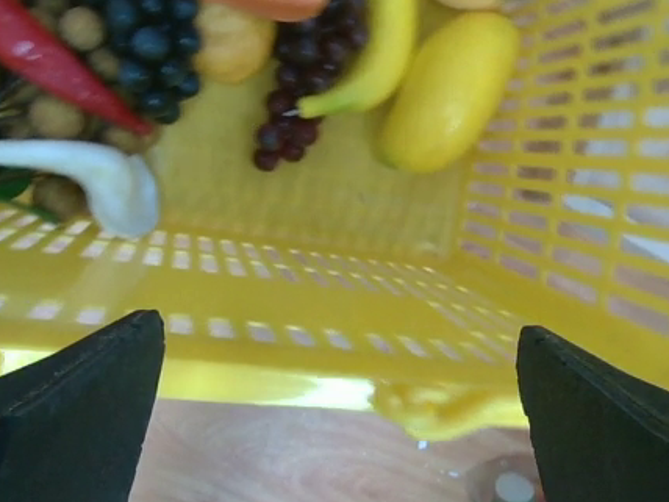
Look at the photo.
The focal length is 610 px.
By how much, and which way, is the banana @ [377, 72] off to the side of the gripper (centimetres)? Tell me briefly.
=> Just about 1.9 cm right.
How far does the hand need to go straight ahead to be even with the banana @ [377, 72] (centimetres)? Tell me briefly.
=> 26.5 cm along the approach axis.
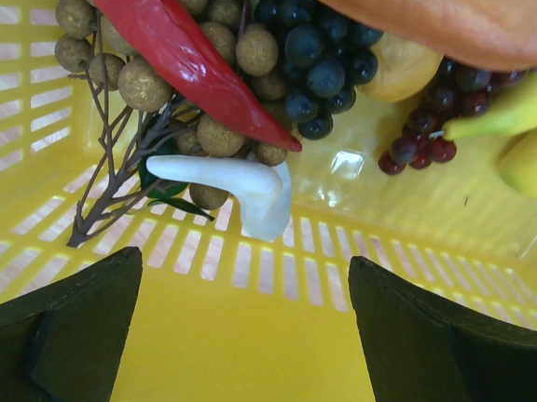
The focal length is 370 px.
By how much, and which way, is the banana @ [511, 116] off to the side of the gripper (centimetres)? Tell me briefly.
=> Just about 15.8 cm right.
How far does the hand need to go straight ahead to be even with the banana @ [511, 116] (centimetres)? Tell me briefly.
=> 10.6 cm along the approach axis.
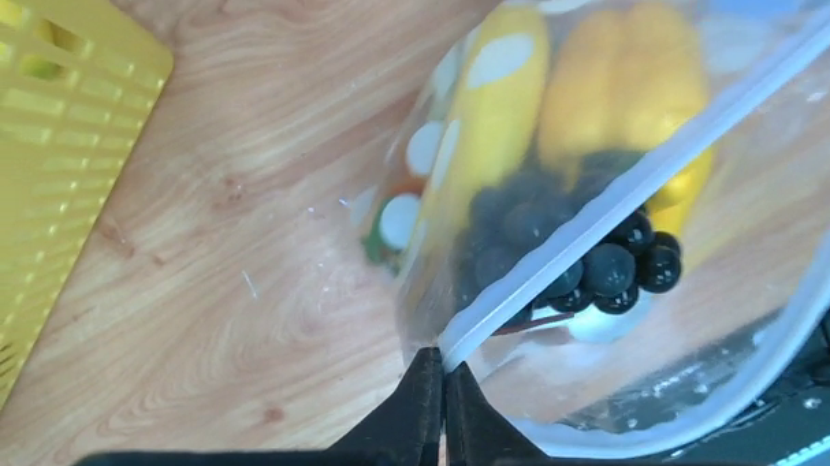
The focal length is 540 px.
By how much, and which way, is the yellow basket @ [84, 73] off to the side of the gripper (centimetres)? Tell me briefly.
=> Just about 17.4 cm left.
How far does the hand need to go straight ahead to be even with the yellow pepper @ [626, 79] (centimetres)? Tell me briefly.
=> 11.9 cm along the approach axis.
